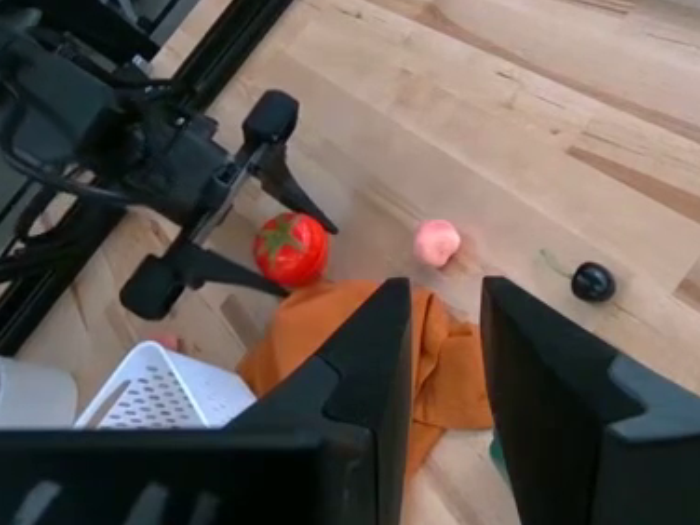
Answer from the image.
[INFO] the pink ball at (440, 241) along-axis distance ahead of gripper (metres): 0.284
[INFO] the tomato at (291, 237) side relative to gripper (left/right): left
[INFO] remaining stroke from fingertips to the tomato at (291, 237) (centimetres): 30.1
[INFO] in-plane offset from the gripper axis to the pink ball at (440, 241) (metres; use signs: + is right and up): [0.020, -0.119]
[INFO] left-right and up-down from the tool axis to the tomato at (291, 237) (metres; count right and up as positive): [-0.086, -0.124]
